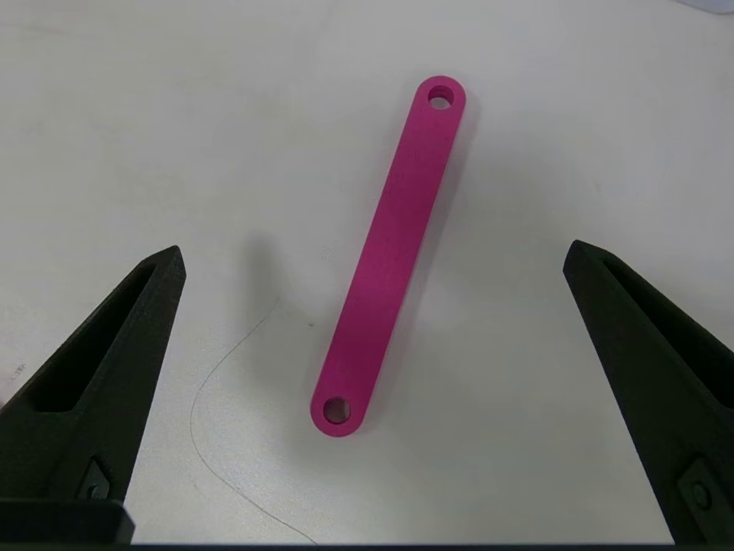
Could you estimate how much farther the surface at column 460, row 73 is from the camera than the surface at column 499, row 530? 28 mm
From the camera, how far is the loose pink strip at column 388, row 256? 168 mm
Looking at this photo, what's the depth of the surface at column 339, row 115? 184 mm
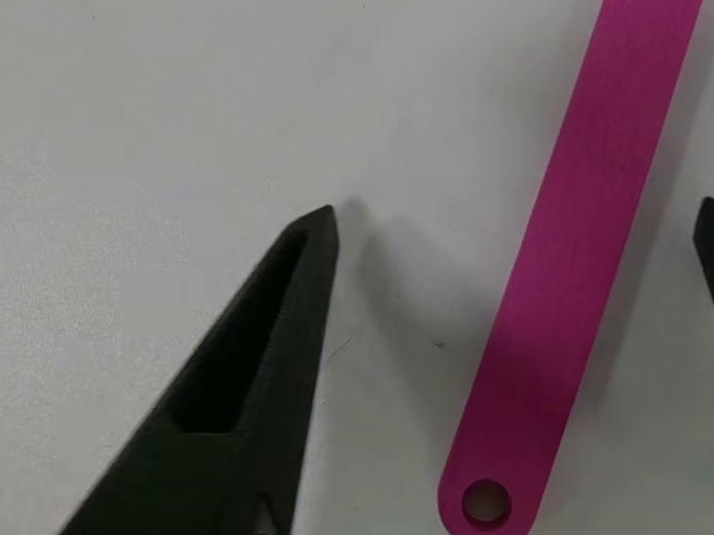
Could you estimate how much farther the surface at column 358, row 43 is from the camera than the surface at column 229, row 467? 59 mm
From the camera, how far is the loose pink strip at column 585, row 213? 121 mm
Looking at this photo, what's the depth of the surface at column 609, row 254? 119 mm
